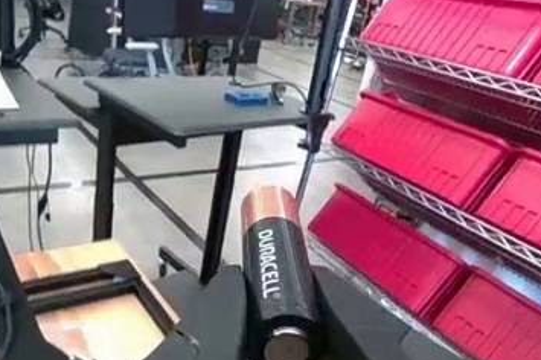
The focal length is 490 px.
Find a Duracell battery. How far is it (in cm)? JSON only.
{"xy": [284, 319], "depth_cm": 8.7}
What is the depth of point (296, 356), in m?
0.088
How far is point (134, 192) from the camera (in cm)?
297.6
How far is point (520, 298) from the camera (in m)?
1.239
